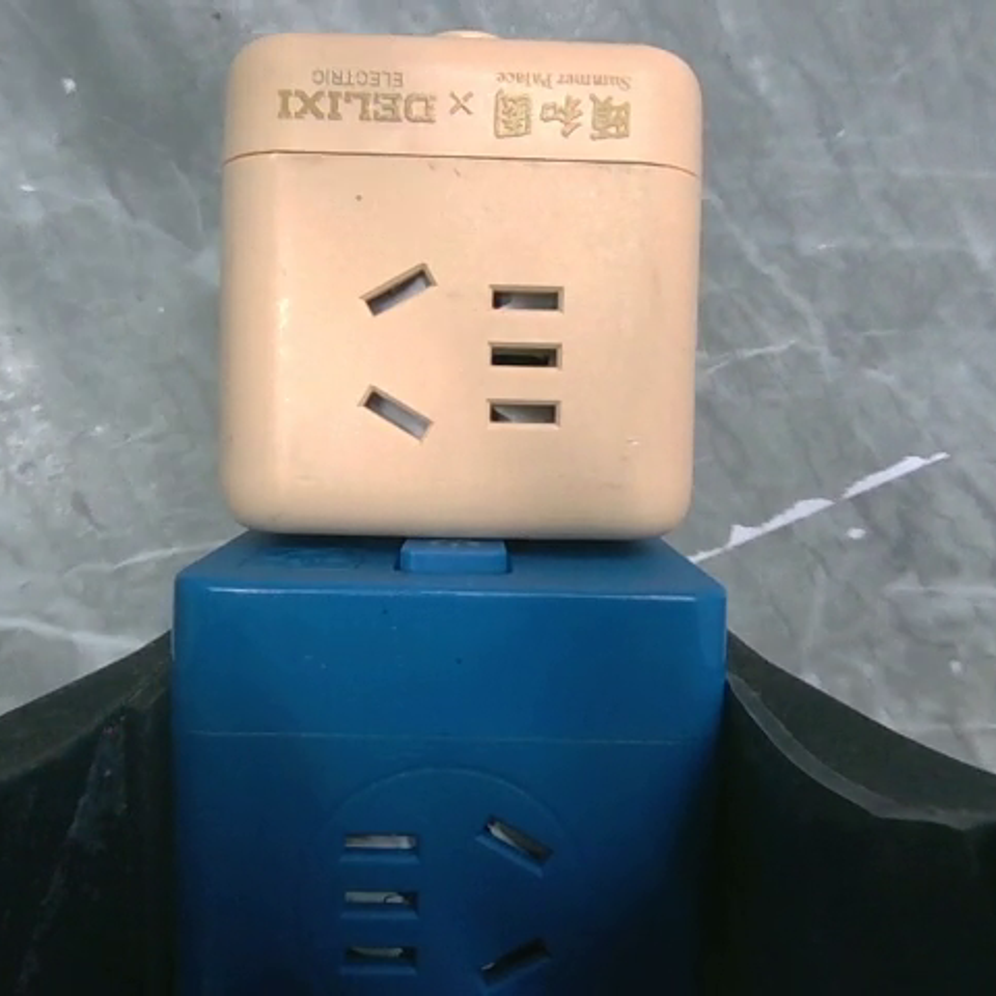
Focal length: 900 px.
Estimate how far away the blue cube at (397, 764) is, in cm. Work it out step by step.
Actual size ~ 5.6 cm
Edges: (177, 764), (710, 764)
Apparent size = 710 - 177 = 533 px
Distance = focal length * actual size / apparent size = 900 * 5.6 / 533 = 9.5 cm
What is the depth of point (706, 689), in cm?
9.4
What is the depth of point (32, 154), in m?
0.16
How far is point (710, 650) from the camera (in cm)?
9.4
